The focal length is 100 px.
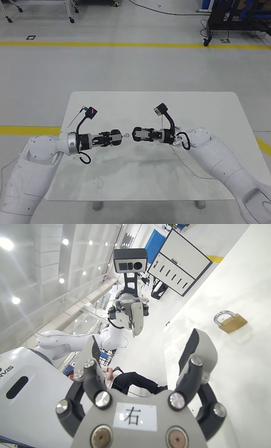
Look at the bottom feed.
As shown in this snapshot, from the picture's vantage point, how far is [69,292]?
3.881 m

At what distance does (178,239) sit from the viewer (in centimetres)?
146.2

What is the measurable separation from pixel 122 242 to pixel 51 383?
6.252 m

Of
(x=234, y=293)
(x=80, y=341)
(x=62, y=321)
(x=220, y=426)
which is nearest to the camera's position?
(x=220, y=426)

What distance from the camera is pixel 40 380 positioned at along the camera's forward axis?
1.035 feet

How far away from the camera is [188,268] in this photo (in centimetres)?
169.8

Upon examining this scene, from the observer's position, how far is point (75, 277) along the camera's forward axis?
12.456ft

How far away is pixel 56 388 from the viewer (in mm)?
334

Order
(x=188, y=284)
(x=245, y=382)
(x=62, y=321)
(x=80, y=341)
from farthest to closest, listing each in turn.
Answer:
1. (x=62, y=321)
2. (x=188, y=284)
3. (x=80, y=341)
4. (x=245, y=382)

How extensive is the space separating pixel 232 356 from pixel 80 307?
5148 mm

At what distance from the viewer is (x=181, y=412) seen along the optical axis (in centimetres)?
5.0

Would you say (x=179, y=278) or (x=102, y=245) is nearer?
(x=179, y=278)

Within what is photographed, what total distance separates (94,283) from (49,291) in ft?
6.983

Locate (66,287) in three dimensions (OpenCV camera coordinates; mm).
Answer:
(-2629, -1681, 3675)

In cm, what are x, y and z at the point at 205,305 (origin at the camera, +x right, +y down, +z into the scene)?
(23.2, -9.0, 33.0)

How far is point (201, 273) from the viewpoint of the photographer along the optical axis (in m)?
1.701

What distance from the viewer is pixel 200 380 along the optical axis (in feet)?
0.212

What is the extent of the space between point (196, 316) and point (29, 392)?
1.940 feet

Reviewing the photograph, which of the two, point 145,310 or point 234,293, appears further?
point 234,293

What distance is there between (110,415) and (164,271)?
2130mm

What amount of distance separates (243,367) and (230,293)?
198mm

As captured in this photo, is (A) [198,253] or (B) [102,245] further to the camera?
(B) [102,245]

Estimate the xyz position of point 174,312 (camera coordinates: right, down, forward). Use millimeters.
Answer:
(795, -417, 2109)
